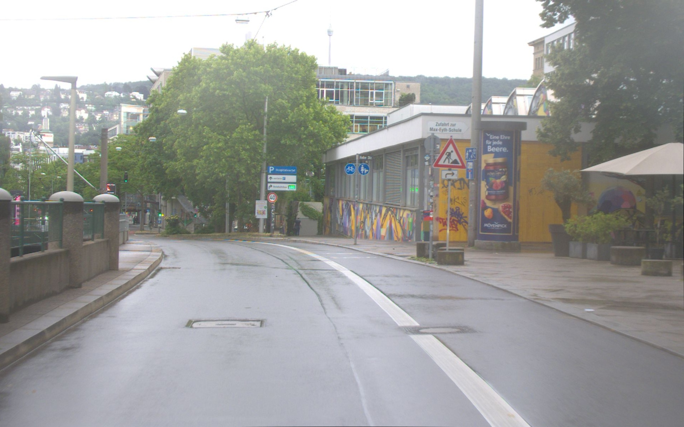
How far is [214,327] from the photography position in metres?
14.3

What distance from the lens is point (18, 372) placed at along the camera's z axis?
34.8 ft

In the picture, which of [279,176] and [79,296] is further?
[279,176]

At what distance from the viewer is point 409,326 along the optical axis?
14.1 m

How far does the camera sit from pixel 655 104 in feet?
126

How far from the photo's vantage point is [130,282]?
63.3 ft

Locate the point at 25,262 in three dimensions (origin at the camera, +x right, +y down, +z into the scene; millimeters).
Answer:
(-3579, 604, 13905)

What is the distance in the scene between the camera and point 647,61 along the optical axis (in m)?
39.3

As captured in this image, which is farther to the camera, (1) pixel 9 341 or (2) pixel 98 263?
(2) pixel 98 263

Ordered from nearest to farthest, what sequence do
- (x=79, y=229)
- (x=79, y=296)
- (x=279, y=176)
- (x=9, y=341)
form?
1. (x=9, y=341)
2. (x=79, y=296)
3. (x=79, y=229)
4. (x=279, y=176)

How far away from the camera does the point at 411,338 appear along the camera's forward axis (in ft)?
42.1

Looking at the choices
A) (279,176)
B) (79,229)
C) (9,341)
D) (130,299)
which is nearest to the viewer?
(9,341)

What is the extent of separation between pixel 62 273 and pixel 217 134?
208 ft

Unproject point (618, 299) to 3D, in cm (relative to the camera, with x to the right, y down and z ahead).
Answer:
(403, 130, 1768)

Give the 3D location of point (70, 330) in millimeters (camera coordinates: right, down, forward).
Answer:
(-2934, 1312, 13274)

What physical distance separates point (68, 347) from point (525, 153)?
1116 inches

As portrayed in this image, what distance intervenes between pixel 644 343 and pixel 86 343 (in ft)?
18.7

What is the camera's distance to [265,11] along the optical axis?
159 feet

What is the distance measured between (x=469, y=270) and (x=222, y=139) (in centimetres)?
5562

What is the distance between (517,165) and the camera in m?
39.0

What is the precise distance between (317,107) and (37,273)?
6530 centimetres

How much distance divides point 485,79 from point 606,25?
4513 millimetres

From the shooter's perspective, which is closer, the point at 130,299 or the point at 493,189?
the point at 130,299
